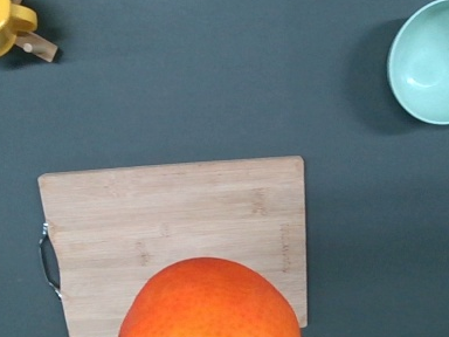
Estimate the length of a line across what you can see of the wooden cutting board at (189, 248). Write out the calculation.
Actual span ~ 32.2 cm
Edges: (57, 258), (304, 240)
Span in the image = sqrt((304 - 57)**2 + (258 - 240)**2) = 248 px
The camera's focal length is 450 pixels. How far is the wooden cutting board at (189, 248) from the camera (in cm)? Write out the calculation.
Distance = focal length * actual span / span in the image = 450 * 32.2 / 248 = 58.4 cm
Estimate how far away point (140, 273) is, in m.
0.596
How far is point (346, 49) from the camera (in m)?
0.535
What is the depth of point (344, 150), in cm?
56.9
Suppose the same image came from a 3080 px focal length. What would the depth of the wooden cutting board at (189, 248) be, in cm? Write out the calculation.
Distance = focal length * actual span / span in the image = 3080 * 32.2 / 248 = 399.9 cm
